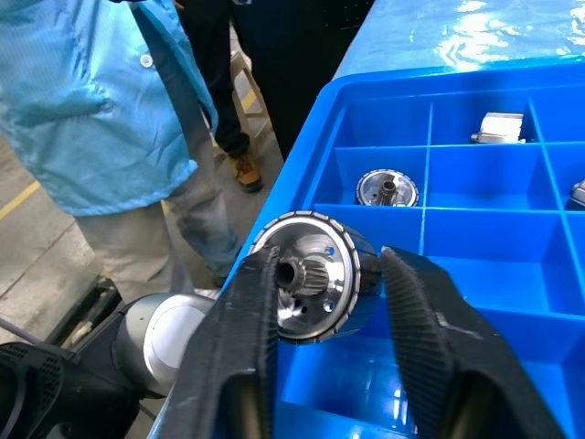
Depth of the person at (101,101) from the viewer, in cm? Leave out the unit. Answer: 51.3
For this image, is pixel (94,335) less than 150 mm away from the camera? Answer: no
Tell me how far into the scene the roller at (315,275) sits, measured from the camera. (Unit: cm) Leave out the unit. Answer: 9.5
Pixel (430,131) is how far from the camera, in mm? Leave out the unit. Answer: 209
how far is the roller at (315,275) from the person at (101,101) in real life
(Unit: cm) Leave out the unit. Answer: 53.3
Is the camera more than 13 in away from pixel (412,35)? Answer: yes
